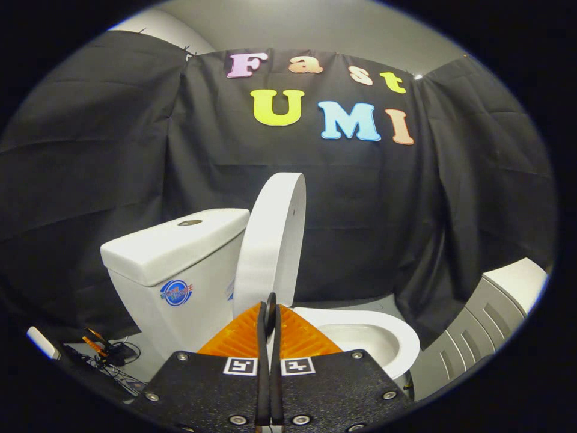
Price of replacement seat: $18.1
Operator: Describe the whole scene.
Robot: A white toilet with its lid up stands in front of black fabric hung as a backdrop, with colorful letters attached near the top. A black gripper with orange fingers reaches in from the bottom of the fisheye view. A light-colored unit with panels or drawers is at the right, and some cables lie at the lower left.
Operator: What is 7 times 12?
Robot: 84
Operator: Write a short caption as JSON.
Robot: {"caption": "A robot gripper in front of a white toilet against a black curtain"}
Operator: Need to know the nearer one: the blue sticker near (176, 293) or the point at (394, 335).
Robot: blue sticker near (176, 293)
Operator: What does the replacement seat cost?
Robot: $18.1
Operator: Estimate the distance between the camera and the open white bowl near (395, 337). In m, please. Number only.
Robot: 0.365
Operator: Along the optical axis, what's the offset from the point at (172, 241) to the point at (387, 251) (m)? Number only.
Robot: 0.951
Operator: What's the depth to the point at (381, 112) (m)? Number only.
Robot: 1.095
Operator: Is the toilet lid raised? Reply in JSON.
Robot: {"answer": "yes"}
